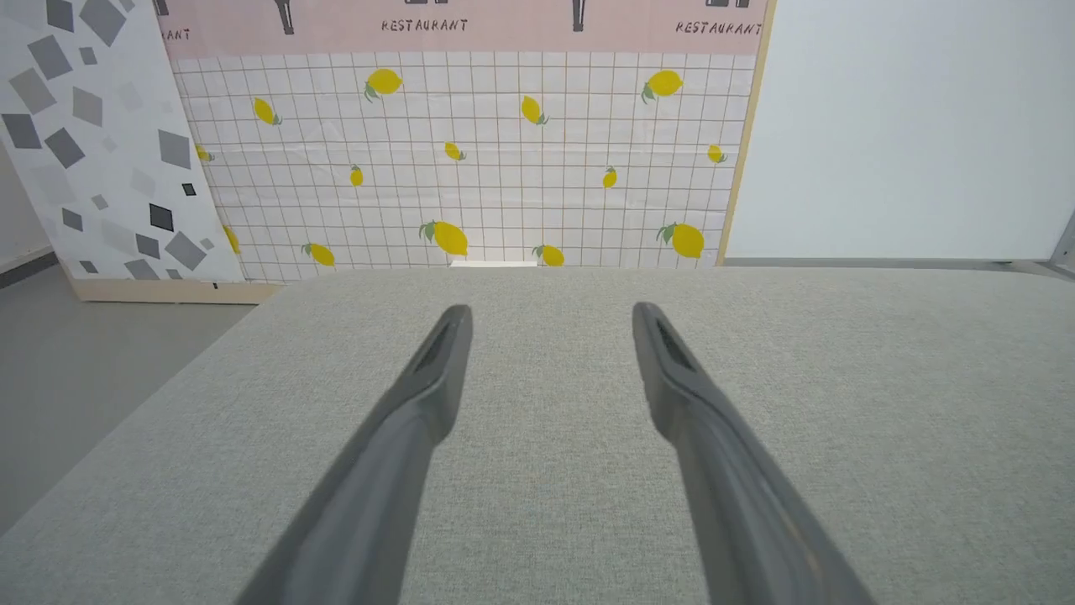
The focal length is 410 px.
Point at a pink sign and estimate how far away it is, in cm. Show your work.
Pixel: (211, 28)
Opposite edges: (161, 29), (761, 29)
Size in pixels = 761 - 161 = 600 px
True size ~ 123.6 cm
Distance = focal length * true size / size in pixels = 410 * 123.6 / 600 = 84.5 cm
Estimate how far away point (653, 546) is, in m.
0.211
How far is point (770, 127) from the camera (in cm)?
104.7
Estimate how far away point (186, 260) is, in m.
1.086
